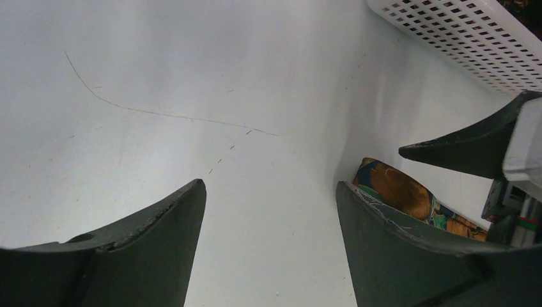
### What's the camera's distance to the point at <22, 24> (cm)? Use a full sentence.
The camera is separated from the point at <22, 24> by 17.5 cm.

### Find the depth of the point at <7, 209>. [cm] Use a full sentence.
In this image, the depth of the point at <7, 209> is roughly 16.9 cm.

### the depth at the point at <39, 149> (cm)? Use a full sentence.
In camera coordinates, the point at <39, 149> has a depth of 17.7 cm.

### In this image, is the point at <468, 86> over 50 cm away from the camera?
No.

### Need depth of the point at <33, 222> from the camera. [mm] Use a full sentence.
Looking through the camera, the point at <33, 222> is about 174 mm away.

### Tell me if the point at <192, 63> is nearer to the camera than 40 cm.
Yes.

